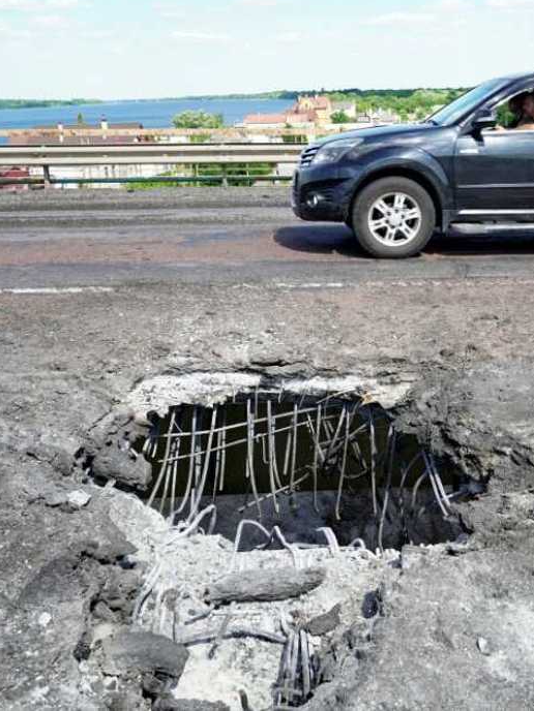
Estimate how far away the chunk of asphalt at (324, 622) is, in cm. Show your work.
Edge pixels: (303, 629), (341, 607)
True size ~ 17.5 cm
Size in pixels = sqrt((341 - 303)**2 + (629 - 607)**2) = 44 px
Focal length ~ 870 px
Depth = focal length * true size / size in pixels = 870 * 17.5 / 44 = 346.0 cm
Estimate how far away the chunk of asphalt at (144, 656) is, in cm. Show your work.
Edge pixels: (100, 649), (188, 656)
True size ~ 33.1 cm
Size in pixels = sqrt((188 - 100)**2 + (656 - 649)**2) = 88 px
Depth = focal length * true size / size in pixels = 870 * 33.1 / 88 = 327.2 cm
